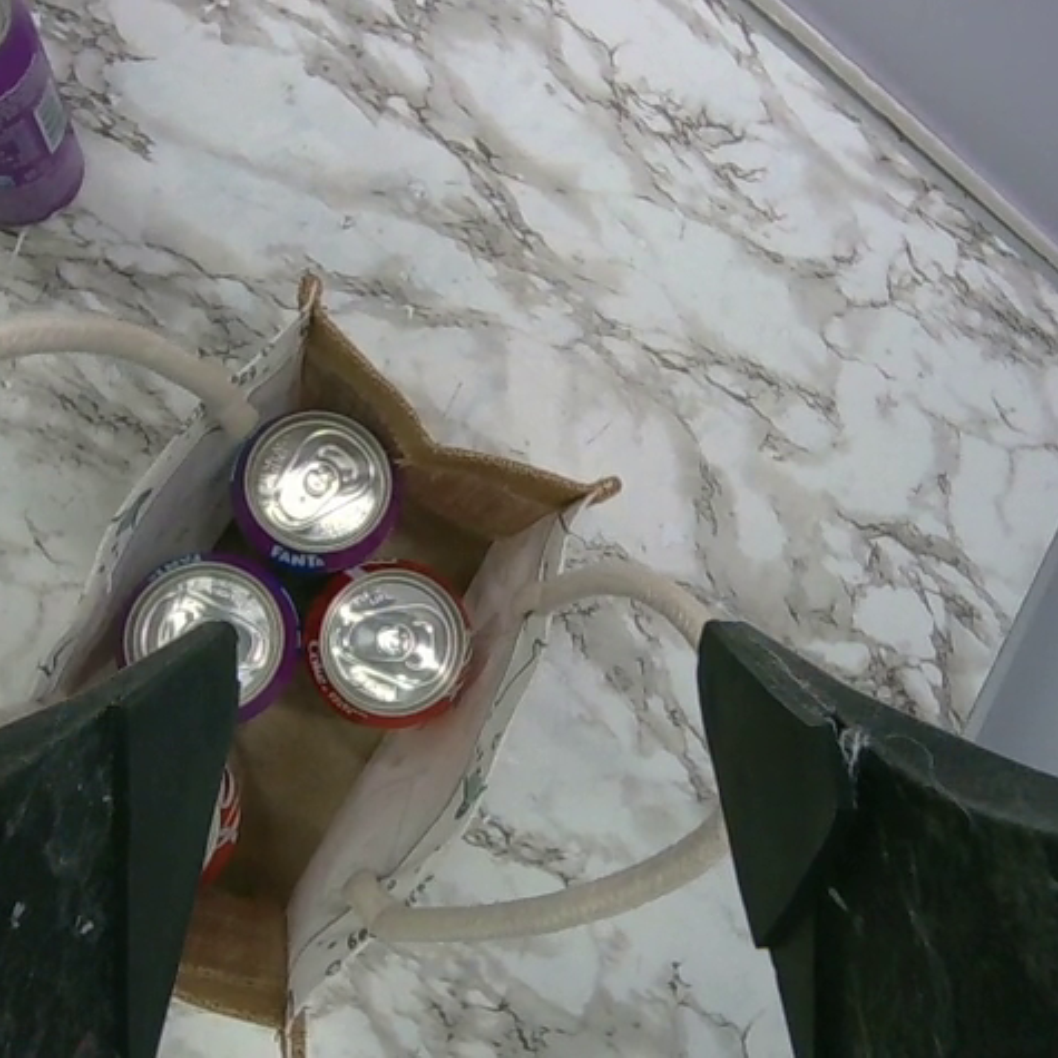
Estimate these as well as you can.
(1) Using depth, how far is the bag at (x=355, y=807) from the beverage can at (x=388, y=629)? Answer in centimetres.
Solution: 9.8 centimetres.
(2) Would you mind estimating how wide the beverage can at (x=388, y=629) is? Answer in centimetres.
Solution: 6.0 centimetres.
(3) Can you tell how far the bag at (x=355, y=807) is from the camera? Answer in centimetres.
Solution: 37.4 centimetres.
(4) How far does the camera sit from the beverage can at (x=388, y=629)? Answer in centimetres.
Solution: 32.5 centimetres.
